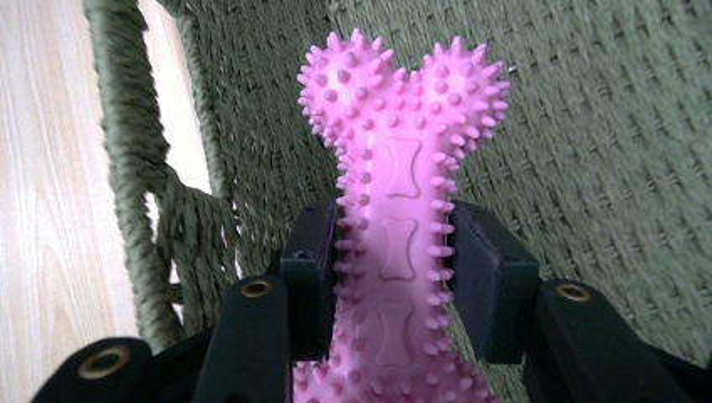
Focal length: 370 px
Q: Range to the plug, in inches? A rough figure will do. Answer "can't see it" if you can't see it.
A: can't see it
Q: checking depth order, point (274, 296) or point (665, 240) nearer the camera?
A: Point (274, 296)
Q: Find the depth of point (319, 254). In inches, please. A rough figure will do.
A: 3 inches
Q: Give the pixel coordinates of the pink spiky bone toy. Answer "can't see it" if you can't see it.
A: (400, 168)
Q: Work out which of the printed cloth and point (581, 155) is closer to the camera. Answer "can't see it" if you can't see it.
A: can't see it
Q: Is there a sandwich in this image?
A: No
